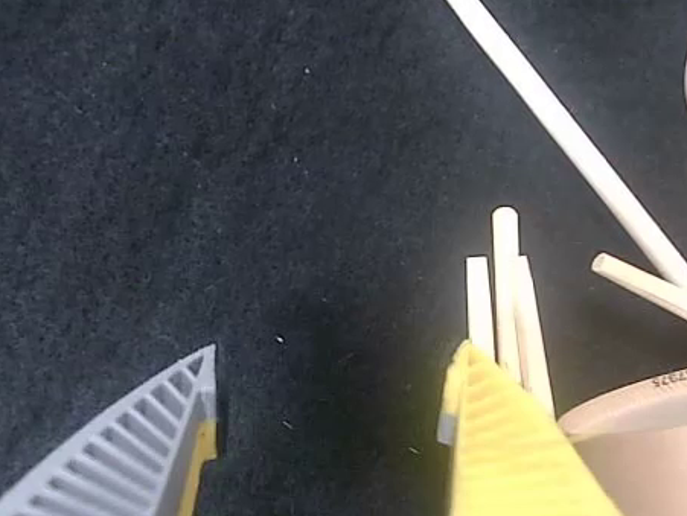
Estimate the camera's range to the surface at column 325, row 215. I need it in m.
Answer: About 0.162 m
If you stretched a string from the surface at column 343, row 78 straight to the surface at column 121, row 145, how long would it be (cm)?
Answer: About 5.4 cm
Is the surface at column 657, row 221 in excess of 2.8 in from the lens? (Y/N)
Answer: Y
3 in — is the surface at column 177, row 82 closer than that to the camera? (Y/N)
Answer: N
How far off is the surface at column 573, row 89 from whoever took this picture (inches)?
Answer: About 6.7 in
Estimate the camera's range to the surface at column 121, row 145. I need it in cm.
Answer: About 15.9 cm
